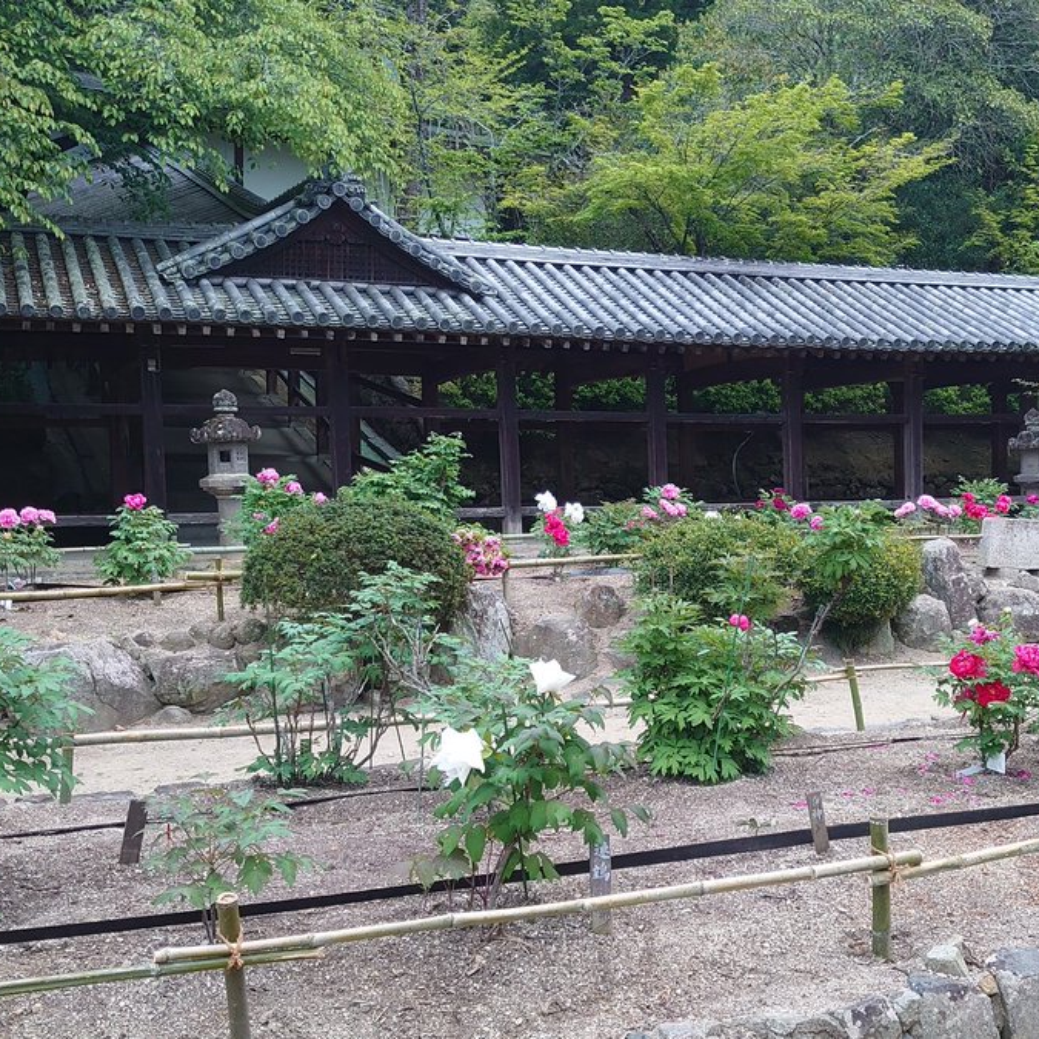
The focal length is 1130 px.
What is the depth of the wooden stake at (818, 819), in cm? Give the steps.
Edge pixels: (813, 791), (823, 856)
Actual span ≈ 25.8 cm
Span in pixels = √((823 − 813)² + (856 − 791)²) = 66 px
Distance from the camera = focal length × actual span / span in pixels = 1130 × 25.8 / 66 = 441.7 cm
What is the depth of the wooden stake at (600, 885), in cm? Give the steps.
Edge pixels: (602, 836), (604, 934)
Actual span ≈ 34.9 cm
Span in pixels = √((604 − 602)² + (934 − 836)²) = 98 px
Distance from the camera = focal length × actual span / span in pixels = 1130 × 34.9 / 98 = 402.4 cm
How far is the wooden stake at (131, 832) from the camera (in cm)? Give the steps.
Edge pixels: (140, 797), (126, 865)
Actual span ≈ 28.5 cm
Span in pixels = √((140 − 126)² + (865 − 797)²) = 69 px
Distance from the camera = focal length × actual span / span in pixels = 1130 × 28.5 / 69 = 466.7 cm
